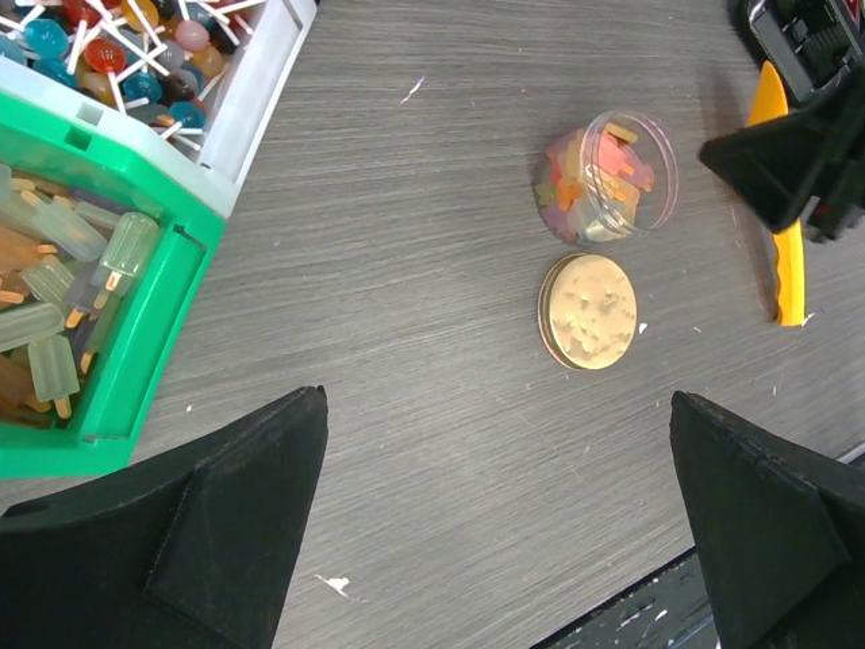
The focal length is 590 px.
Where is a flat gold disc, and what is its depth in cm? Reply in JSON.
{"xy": [589, 311], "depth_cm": 41.4}
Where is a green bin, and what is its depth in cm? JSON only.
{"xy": [15, 311], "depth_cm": 23.2}
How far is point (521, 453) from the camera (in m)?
0.395
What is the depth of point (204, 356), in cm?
29.2
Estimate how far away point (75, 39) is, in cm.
23.7
